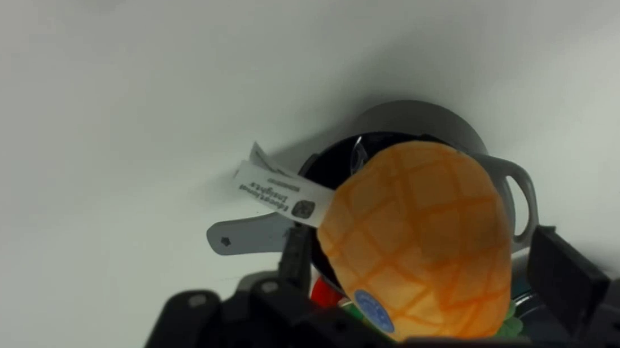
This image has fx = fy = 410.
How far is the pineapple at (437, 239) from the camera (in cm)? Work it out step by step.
True size: about 7.8 cm
Endpoints: (320, 243), (512, 237)
Apparent size = sqrt((512 - 320)^2 + (243 - 237)^2) = 192 px
Distance from the camera = focal length * true size / apparent size = 410 * 7.8 / 192 = 16.7 cm
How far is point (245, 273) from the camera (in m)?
0.36
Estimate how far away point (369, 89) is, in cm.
28.3
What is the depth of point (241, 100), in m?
0.30
